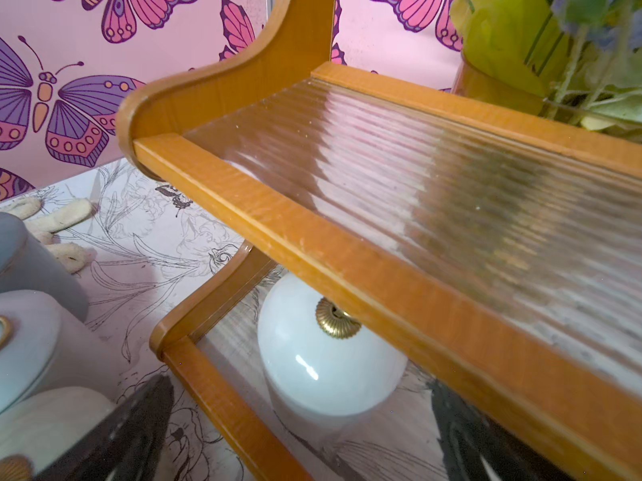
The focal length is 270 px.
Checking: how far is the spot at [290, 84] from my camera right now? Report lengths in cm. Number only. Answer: 17.5
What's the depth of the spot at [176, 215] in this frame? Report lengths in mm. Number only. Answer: 309
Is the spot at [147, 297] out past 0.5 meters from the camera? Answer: No.
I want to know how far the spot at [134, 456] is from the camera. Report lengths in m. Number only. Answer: 0.077
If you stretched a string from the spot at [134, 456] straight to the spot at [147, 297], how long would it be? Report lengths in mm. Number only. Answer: 194
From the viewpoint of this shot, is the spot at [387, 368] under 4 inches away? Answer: No.
